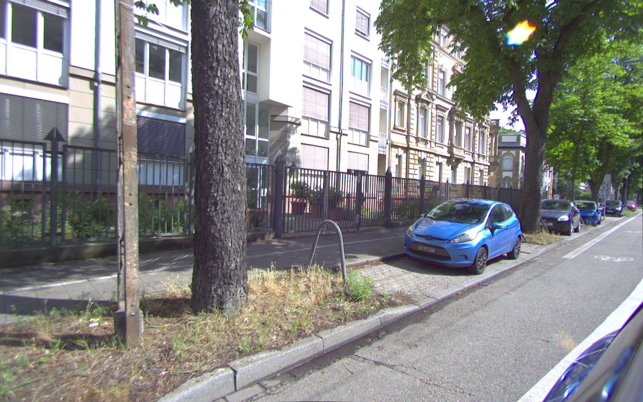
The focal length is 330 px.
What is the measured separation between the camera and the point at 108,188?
37.4 feet

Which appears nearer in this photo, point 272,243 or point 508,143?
point 272,243

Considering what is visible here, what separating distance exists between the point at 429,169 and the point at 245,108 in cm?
2498

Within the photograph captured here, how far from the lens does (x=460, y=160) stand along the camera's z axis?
3089 cm

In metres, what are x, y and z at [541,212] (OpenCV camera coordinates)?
(9.72, 0.64, 14.43)

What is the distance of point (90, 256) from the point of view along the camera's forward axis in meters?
6.15

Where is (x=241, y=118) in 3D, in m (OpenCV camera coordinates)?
(-0.82, -0.83, 3.62)

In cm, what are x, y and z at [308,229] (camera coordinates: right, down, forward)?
(-28, 103, 1104)

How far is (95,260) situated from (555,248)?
12.2 meters

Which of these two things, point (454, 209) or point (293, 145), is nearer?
point (454, 209)

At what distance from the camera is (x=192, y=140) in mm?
13439

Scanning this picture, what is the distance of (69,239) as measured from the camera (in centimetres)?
715

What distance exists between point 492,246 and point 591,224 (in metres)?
15.7

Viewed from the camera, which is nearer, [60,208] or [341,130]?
[60,208]

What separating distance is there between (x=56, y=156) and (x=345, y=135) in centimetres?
1381

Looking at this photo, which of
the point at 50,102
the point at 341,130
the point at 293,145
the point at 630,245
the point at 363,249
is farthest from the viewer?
the point at 341,130

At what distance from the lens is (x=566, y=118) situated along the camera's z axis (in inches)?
689

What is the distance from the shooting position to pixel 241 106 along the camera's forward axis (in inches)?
144

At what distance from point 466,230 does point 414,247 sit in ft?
3.63

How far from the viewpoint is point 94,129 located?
439 inches

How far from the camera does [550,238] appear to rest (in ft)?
37.1

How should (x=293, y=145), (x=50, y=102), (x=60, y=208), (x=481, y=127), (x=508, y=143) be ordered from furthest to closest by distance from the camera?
(x=508, y=143) > (x=481, y=127) > (x=293, y=145) > (x=50, y=102) > (x=60, y=208)

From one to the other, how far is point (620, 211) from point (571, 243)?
96.3 feet
